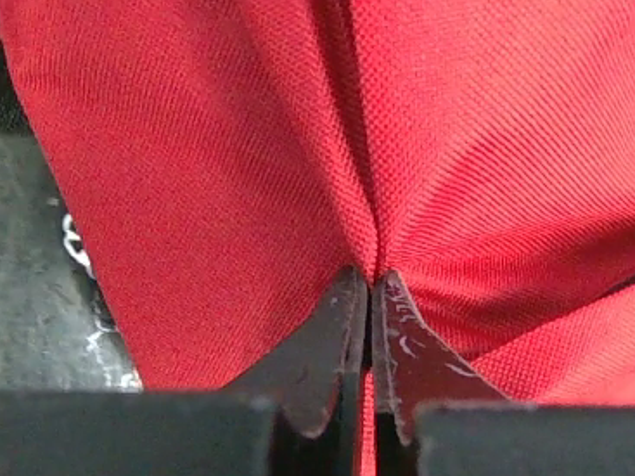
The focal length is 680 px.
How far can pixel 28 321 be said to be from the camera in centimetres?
22.3

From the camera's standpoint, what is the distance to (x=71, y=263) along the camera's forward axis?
0.23m

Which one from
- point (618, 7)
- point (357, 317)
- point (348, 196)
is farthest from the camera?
point (618, 7)

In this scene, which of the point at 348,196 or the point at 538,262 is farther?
the point at 538,262

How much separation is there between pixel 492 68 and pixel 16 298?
161 mm

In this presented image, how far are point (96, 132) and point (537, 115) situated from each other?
4.24 inches

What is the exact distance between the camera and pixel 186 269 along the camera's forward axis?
17.4cm

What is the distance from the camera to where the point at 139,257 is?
17.7 centimetres

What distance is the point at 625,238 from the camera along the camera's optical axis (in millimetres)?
195

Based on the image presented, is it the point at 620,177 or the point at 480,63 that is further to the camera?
the point at 620,177

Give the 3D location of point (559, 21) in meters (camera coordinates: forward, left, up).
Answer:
(0.157, -0.059, 0.053)

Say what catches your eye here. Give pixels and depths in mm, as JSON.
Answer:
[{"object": "red fabric", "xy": [372, 277], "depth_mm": 141}]

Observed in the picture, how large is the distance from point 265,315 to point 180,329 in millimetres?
25

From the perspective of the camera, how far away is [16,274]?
0.716 ft

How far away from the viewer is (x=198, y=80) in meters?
0.15

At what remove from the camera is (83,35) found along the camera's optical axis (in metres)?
0.16

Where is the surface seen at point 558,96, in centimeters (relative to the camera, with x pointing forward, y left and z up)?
(16.2, -6.0, 3.5)

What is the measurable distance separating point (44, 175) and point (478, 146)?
0.447ft
